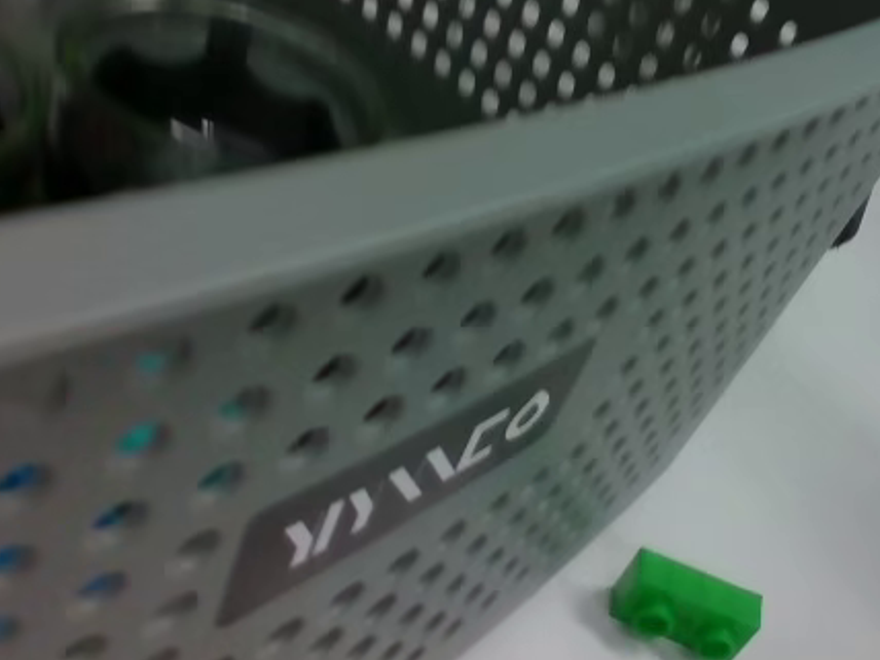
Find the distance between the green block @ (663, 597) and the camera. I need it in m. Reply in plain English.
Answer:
Measured from the camera, the green block @ (663, 597) is 0.283 meters away.
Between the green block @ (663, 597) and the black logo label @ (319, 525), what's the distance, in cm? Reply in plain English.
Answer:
The distance of the green block @ (663, 597) from the black logo label @ (319, 525) is about 15.5 centimeters.
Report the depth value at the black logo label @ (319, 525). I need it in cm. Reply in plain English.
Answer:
The black logo label @ (319, 525) appears at a camera distance of 14.2 centimeters.
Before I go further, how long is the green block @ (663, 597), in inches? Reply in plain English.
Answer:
The physical length of the green block @ (663, 597) comes to roughly 1.3 inches.
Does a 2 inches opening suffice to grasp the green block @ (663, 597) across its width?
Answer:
yes
